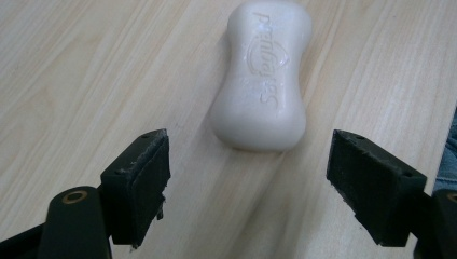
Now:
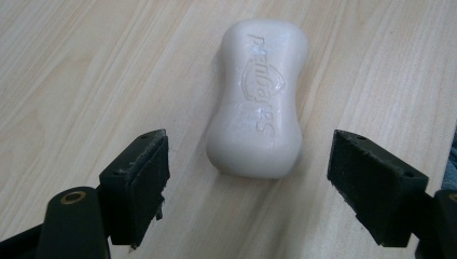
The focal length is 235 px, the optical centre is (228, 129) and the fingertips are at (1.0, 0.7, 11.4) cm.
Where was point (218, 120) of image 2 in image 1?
[223, 93]
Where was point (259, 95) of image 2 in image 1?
[263, 69]
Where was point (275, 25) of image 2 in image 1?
[280, 4]
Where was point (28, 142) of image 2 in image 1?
[38, 117]
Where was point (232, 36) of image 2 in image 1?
[238, 14]
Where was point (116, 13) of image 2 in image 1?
out of view
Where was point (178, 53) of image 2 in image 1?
[185, 35]
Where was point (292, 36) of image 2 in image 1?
[297, 14]
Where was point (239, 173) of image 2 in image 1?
[244, 144]
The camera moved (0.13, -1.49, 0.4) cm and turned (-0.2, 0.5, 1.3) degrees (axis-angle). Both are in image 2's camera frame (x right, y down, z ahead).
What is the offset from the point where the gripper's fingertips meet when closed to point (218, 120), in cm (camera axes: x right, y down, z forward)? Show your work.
Same point in image 1: (223, 93)
Lens distortion: small
With the camera's turn undone = (223, 93) rotated by (0.2, -0.5, -1.3) degrees = (220, 92)
Shift in y = 92 − 120 = -28 px
Pixels from centre = 92 − 129 = -37 px
Depth = (focal length × move down − pixels from centre × move ahead) / shift = (235 × (-1.49) − (-37) × 0.4) / (-28) = (-350.15 − (-14.8)) / (-28) = -335.35 / (-28) = 12.0 cm
Right of the camera = (x − centre x) × depth / focal length = (218 − 228) × 12.0 / 235 = -0.5 cm
Down from the camera = (y − centre y) × depth / focal length = (120 − 129) × 12.0 / 235 = -0.5 cm
Offset = (right, down, depth) − fingertips = (-0.5, -0.5, 12.0) − (1.0, 0.7, 11.4) = (-1.5, -1.2, 0.6) cm
Would the fingertips close on that exact spot? maybe
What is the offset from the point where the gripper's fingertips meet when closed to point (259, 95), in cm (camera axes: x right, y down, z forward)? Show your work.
Same point in image 1: (263, 69)
Lens distortion: small
With the camera's turn undone = (263, 69) rotated by (0.2, -0.5, -1.3) degrees = (260, 67)
Shift in y = 67 − 95 = -28 px
Pixels from centre = 67 − 129 = -62 px
Depth = (focal length × move down − pixels from centre × move ahead) / shift = (235 × (-1.49) − (-62) × 0.4) / (-28) = (-350.15 − (-24.8)) / (-28) = -325.35 / (-28) = 11.6 cm
Right of the camera = (x − centre x) × depth / focal length = (259 − 228) × 11.6 / 235 = 1.5 cm
Down from the camera = (y − centre y) × depth / focal length = (95 − 129) × 11.6 / 235 = -1.7 cm
Offset = (right, down, depth) − fingertips = (1.5, -1.7, 11.6) − (1.0, 0.7, 11.4) = (0.5, -2.4, 0.2) cm
Would the fingertips close on that exact spot? no
